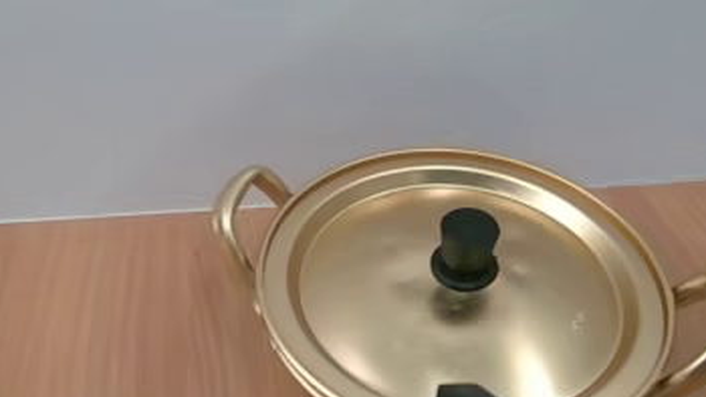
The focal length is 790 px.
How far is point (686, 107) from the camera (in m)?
0.452
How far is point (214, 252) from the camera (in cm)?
44.8
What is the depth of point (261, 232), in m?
0.460
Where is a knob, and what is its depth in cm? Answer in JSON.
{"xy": [464, 250], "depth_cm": 30.8}
